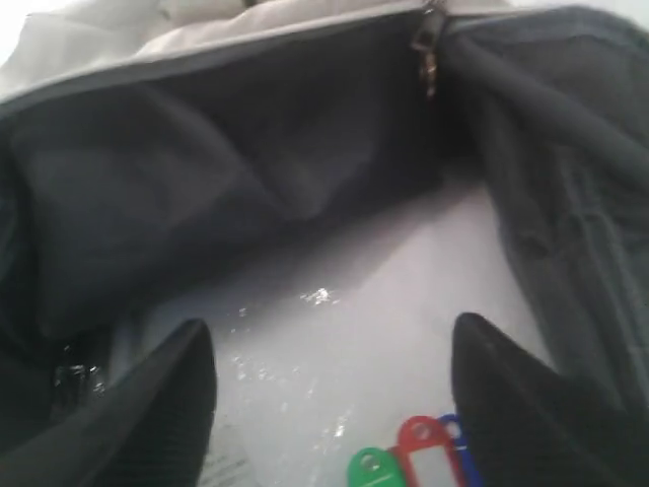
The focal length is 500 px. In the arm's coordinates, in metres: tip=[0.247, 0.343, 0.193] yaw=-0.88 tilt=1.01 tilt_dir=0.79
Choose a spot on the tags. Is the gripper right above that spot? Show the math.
Tags: at (411, 462)
Going straight down, the gripper lands at: (366, 467)
Error right in the picture ≈ 0.018 m
Error up in the picture ≈ 0.002 m
Picture right, in the arm's axes = (cos(yaw), sin(yaw)) = (cos(-0.88), sin(-0.88)) = (0.637, -0.771)
Picture up, in the arm's axes = (-sin(yaw), cos(yaw)) = (0.771, 0.637)
Move = error right × picture right + error up × picture up = 0.018 × (0.637, -0.771) + 0.002 × (0.771, 0.637) = (0.013, -0.013) m
Target = tip + move = (0.247, 0.343) + (0.013, -0.013) = (0.260, 0.330) m
Length of the move = √(0.013² + (-0.013)²) = 0.018 m
Lined up (within 0.02 m)? 0.018 < 0.02, so yes
